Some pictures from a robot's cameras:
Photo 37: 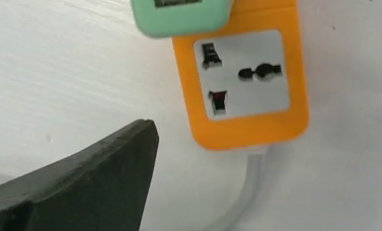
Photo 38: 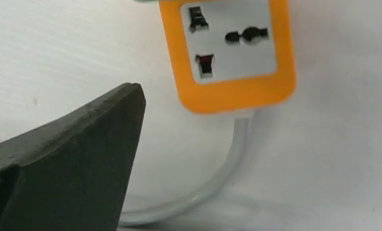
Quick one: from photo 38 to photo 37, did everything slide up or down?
Down.
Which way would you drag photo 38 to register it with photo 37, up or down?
Down.
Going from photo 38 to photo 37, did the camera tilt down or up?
Up.
